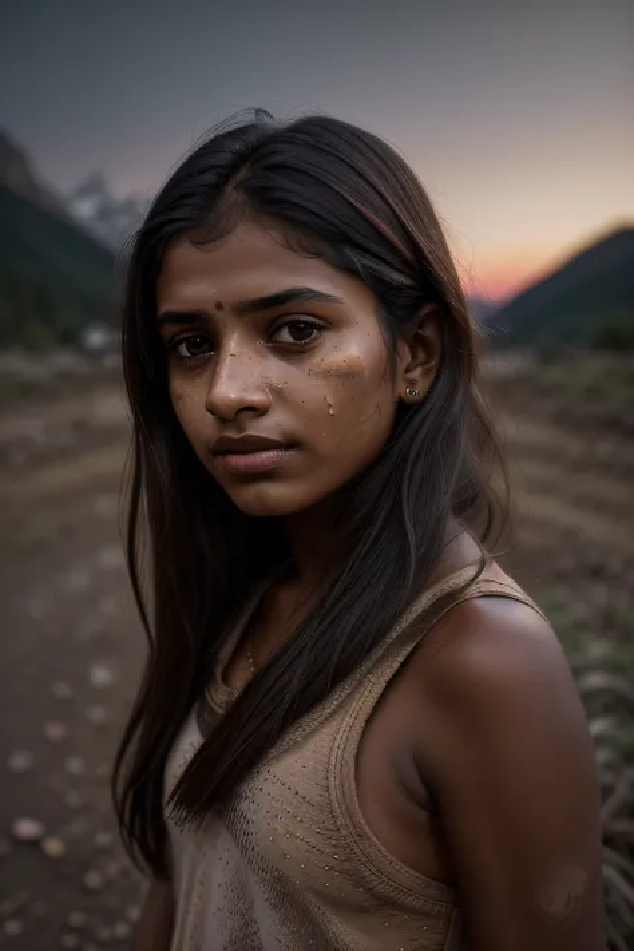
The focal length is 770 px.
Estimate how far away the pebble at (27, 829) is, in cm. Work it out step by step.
Edges: (11, 829), (44, 829)
Real size: about 9.5 cm
Apparent size = 44 - 11 = 33 px
Distance = focal length * real size / apparent size = 770 * 9.5 / 33 = 221.7 cm
